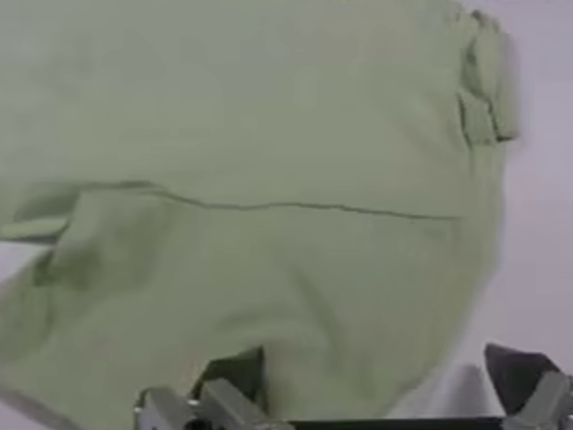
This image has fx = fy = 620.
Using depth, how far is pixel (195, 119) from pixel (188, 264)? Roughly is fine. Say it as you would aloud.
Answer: One hundred forty-two millimetres.
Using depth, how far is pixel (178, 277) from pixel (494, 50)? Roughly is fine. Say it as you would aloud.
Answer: Three hundred twenty-nine millimetres.
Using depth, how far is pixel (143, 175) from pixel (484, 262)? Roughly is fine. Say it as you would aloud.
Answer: One hundred eighty-five millimetres.
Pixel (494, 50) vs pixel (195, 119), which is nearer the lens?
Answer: Pixel (195, 119).
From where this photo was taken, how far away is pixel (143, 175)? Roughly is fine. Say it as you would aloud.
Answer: Three hundred forty-two millimetres.
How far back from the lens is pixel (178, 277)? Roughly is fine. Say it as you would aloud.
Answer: Two hundred seventy-three millimetres.
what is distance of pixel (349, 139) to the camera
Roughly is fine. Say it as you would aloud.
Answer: Three hundred seventy-three millimetres.
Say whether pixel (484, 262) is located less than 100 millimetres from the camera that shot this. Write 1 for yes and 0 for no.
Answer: 0
